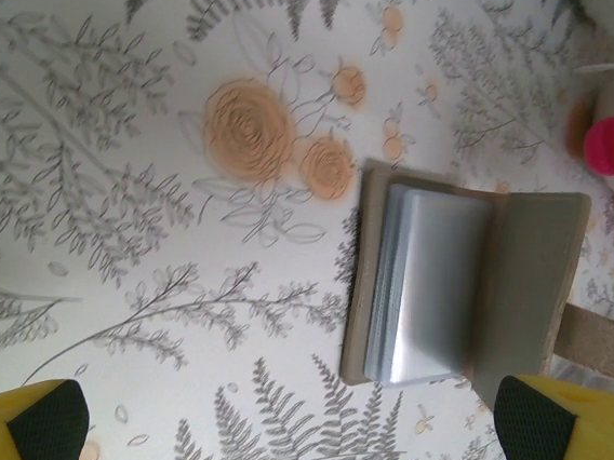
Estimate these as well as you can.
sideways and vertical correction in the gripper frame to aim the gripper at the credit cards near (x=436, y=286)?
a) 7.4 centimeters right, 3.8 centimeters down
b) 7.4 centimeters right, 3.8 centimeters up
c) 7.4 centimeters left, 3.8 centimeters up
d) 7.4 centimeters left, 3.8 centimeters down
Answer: a
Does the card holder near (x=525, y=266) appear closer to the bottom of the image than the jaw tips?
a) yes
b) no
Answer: b
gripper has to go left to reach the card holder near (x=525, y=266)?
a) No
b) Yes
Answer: a
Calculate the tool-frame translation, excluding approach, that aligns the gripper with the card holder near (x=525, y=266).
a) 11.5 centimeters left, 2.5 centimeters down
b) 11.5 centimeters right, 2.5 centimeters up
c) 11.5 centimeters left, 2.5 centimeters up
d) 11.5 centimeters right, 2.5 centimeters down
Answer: d
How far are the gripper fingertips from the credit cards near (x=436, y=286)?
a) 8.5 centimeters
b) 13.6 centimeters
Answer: b
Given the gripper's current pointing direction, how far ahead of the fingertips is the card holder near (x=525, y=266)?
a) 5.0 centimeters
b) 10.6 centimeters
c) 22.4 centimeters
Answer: b
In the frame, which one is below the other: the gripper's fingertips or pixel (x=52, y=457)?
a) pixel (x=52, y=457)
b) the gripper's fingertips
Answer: a
